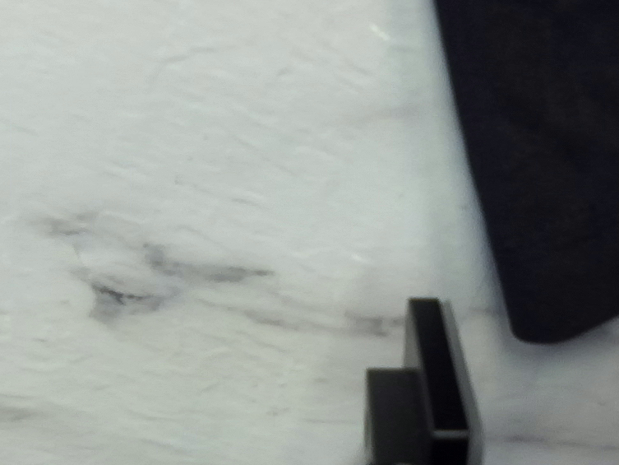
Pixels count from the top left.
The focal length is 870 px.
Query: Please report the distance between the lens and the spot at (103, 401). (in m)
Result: approx. 0.203 metres
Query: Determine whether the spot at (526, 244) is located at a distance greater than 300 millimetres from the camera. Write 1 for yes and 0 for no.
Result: 0
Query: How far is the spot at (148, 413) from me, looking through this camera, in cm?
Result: approx. 20.6 centimetres
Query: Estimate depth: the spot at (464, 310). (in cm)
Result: approx. 20.3 centimetres
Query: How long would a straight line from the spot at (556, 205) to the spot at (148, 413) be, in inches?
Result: approx. 4.2 inches
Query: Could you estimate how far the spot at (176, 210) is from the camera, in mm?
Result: approx. 186 millimetres
